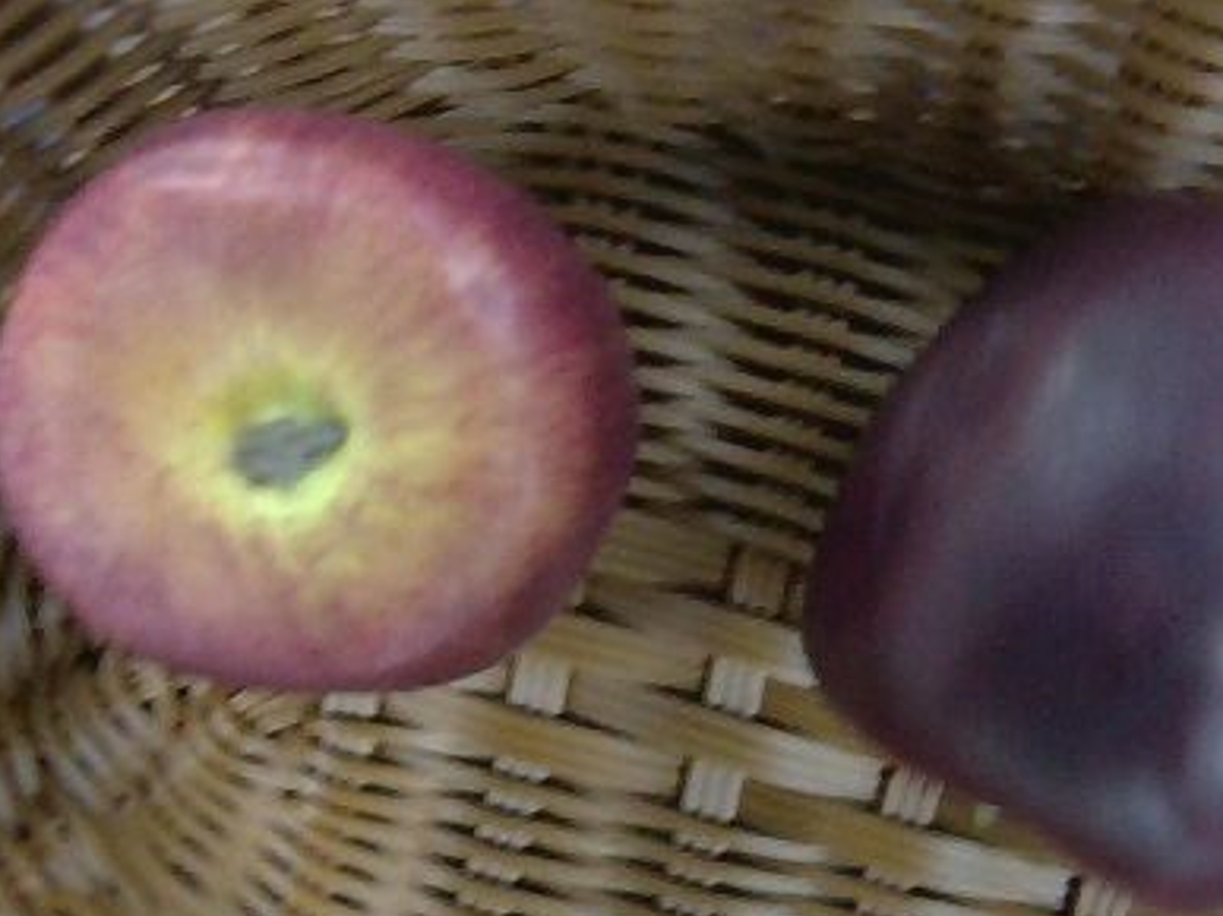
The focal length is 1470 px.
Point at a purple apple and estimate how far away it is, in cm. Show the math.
Pixel: (311, 396)
Endpoints: (2, 327), (624, 482)
Size in pixels = sqrt((624 - 2)^2 + (482 - 327)^2) = 641 px
Actual size ≈ 7.1 cm
Distance from the camera = focal length * actual size / size in pixels = 1470 * 7.1 / 641 = 16.3 cm
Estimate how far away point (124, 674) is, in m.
0.226
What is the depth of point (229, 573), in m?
0.163
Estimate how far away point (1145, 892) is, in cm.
17.2
